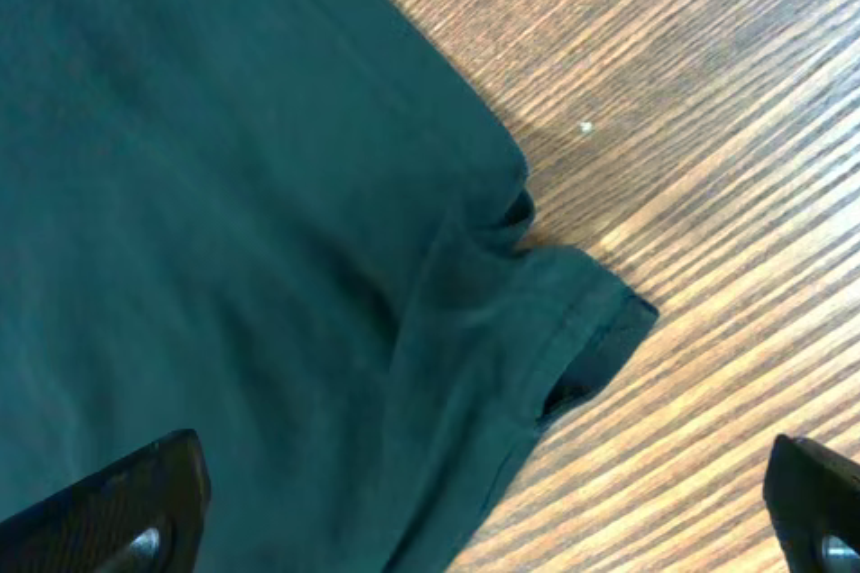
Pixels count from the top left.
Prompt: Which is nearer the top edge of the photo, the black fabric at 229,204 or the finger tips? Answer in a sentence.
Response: The black fabric at 229,204 is nearer the top of the photo than the finger tips.

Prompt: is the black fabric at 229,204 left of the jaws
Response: Yes.

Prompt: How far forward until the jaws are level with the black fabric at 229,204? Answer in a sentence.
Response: The along-axis distance from the fingertips to the black fabric at 229,204 works out to 9.4 centimeters.

